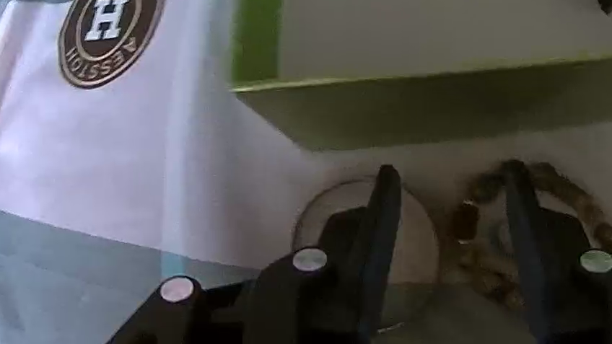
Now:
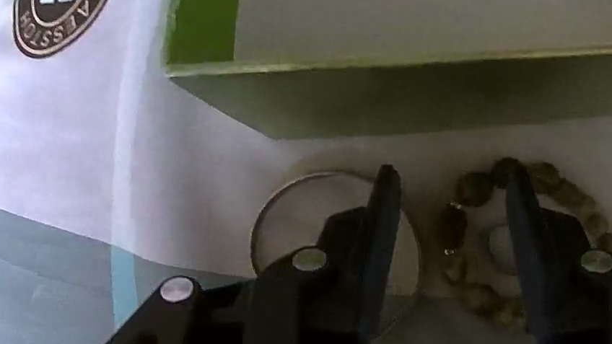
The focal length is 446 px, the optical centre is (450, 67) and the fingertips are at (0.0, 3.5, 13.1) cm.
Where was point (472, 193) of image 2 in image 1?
[481, 192]
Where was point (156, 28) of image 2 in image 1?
[202, 59]
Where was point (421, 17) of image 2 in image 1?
[433, 43]
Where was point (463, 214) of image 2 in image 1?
[475, 209]
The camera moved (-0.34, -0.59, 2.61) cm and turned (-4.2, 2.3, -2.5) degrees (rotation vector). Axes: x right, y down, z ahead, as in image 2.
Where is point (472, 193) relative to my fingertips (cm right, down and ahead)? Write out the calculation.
In image 1: (481, 192)
Lens distortion: small
With the camera's turn undone = (481, 192) rotated by (4.2, -2.3, 2.5) degrees = (458, 158)
Parallax in y = 158 − 193 = -35 px
Pixels from centre = 158 − 67 = 91 px
Depth = (focal length × move down − pixels from centre × move ahead) ÷ parallax = (446 × (-0.59) − 91 × 2.61) ÷ (-35) = (-263.14 − 237.51) ÷ (-35) = -500.65 ÷ (-35) = 14.3 cm
Right of the camera ≈ 0.7 cm
Down from the camera ≈ 4.2 cm
From the fingertips = (right, down, depth) − fingertips = (0.7, 4.2, 14.3) − (0.0, 3.5, 13.1) = (0.7, 0.7, 1.2) cm
Between the fingers? maybe
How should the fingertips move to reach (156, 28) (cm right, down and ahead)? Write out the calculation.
In image 1: (202, 59)
Lens distortion: too large to triangulate
Estimated depth ≈ 14.7 cm
Right of the camera ≈ -11.5 cm
Down from the camera ≈ -1.5 cm
From the fingertips = (right, down, depth) − fingertips = (-11.5, -1.5, 14.7) − (0.0, 3.5, 13.1) = (-11.5, -5.0, 1.6) cm
Between the fingers? no
